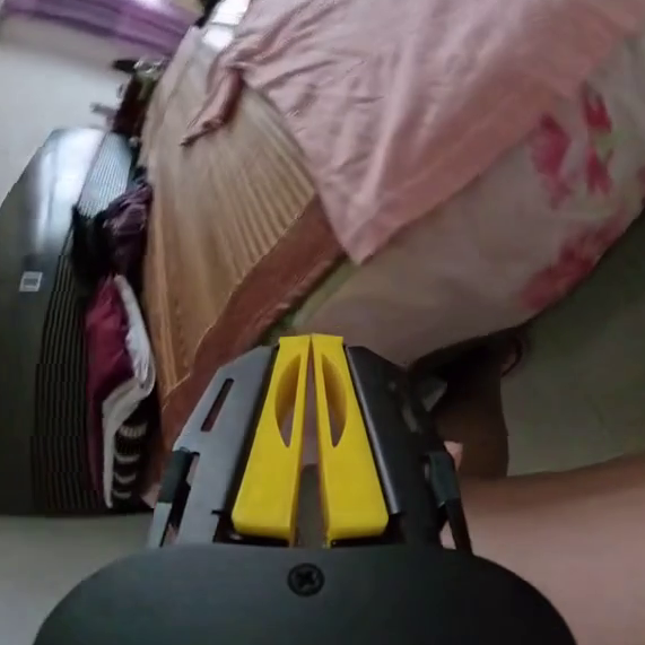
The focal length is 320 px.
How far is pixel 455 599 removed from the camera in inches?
1.59

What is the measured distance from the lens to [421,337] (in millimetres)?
357

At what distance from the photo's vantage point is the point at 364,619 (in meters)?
0.038

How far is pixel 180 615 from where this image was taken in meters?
0.036

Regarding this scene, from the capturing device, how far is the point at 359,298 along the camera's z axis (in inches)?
12.72

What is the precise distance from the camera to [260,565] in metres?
0.046

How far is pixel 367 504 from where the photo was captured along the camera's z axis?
65mm
